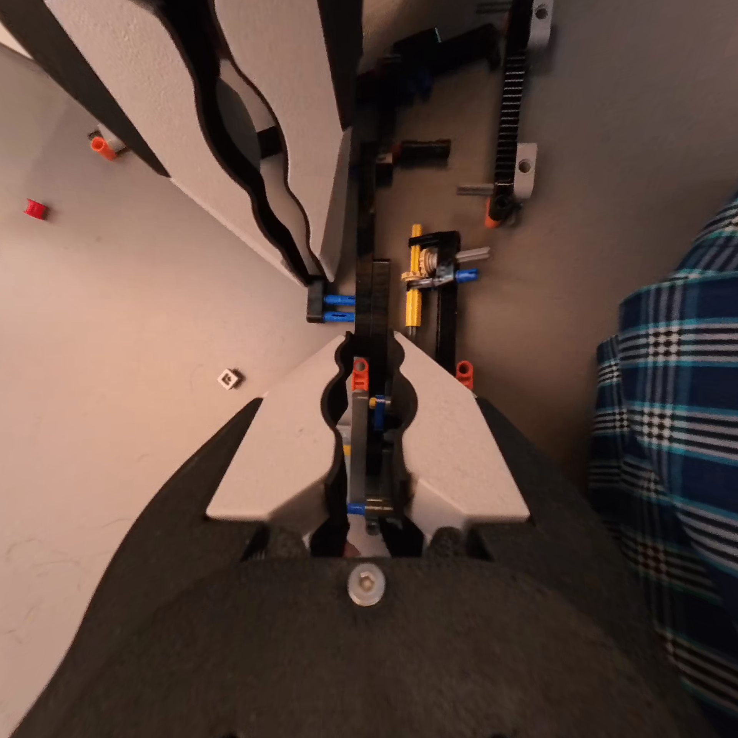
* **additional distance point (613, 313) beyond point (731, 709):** 0.068 meters.
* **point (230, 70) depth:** 0.160 meters.
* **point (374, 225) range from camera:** 0.148 meters.
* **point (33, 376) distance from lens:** 0.173 meters.
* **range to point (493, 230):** 0.148 meters.
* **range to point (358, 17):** 0.077 meters.
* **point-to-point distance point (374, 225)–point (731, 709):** 0.187 meters.
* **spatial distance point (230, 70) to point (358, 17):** 0.126 meters.
